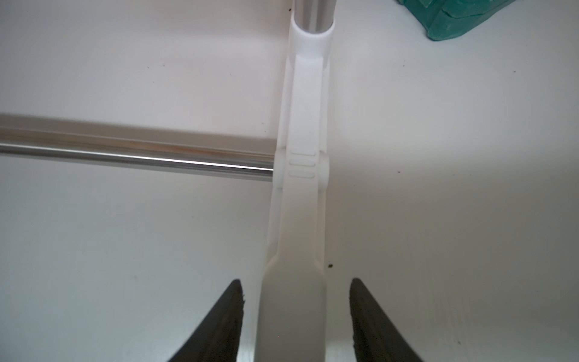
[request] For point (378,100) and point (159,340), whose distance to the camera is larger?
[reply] My answer is point (378,100).
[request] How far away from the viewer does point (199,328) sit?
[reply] The depth is 2.7 inches.
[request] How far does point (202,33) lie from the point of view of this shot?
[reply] 7.7 inches.
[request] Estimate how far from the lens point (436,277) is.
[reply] Roughly 5.7 inches from the viewpoint.
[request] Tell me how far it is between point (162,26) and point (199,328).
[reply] Just about 9.5 inches.
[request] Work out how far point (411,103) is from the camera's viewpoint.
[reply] Somewhere near 7.3 inches.
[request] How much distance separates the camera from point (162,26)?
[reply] I'd say 7.7 inches.
